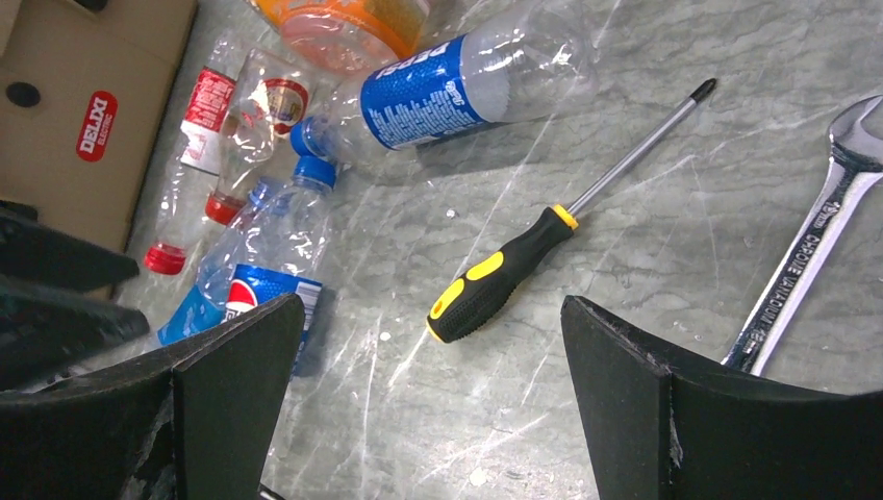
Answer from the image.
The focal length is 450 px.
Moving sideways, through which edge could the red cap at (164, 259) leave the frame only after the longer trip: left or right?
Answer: right
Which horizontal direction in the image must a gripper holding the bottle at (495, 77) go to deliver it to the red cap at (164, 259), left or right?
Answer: left
